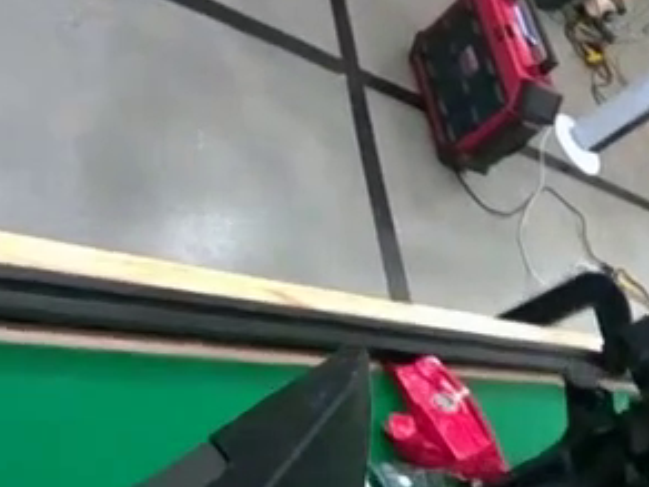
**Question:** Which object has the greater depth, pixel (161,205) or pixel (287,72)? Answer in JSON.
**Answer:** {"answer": "pixel (287,72)"}

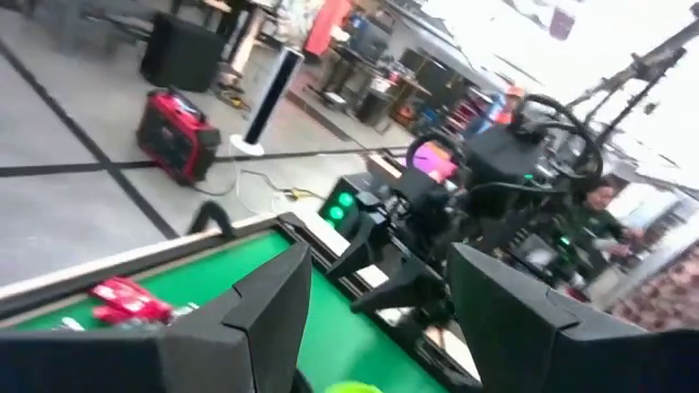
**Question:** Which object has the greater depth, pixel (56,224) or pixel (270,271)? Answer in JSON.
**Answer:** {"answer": "pixel (56,224)"}

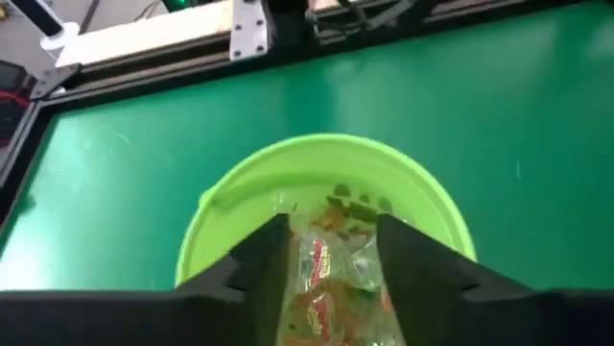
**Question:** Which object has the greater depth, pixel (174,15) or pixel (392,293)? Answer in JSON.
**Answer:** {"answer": "pixel (174,15)"}

